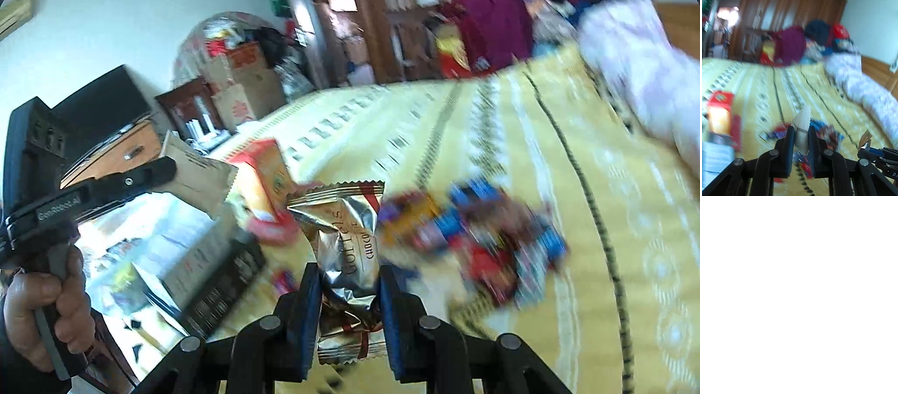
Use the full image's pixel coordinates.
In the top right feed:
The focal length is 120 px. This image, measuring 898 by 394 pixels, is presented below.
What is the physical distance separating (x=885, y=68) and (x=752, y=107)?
1.38 m

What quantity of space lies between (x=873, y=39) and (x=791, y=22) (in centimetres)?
139.4

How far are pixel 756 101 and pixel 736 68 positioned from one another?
1.788ft

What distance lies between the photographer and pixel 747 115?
0.48 metres

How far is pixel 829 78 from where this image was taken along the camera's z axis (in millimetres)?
1285

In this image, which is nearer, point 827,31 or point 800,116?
point 800,116

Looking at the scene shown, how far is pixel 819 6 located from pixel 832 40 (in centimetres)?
84.3

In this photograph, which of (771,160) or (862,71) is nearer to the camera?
(771,160)

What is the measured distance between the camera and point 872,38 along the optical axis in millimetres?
1245

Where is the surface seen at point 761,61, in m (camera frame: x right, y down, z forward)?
(-0.601, -0.572, 1.678)

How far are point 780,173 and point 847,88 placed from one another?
100.7 cm

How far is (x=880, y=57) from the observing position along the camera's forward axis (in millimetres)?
1143

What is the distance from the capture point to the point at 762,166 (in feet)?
0.20

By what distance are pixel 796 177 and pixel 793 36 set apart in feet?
5.52

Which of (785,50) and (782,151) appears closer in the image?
(782,151)

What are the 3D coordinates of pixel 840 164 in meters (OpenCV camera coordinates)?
(0.027, 0.043, 0.062)

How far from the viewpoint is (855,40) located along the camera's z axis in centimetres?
155.3

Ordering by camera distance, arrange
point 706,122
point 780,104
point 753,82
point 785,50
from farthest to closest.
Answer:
1. point 785,50
2. point 753,82
3. point 780,104
4. point 706,122

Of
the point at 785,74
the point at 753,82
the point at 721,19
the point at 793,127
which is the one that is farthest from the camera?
the point at 721,19

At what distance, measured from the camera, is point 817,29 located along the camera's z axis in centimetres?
159.7

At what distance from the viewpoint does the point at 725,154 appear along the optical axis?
6.78 inches

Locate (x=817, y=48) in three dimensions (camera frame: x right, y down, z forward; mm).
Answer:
(259, -754, 1633)

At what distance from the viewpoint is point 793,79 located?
1.09m
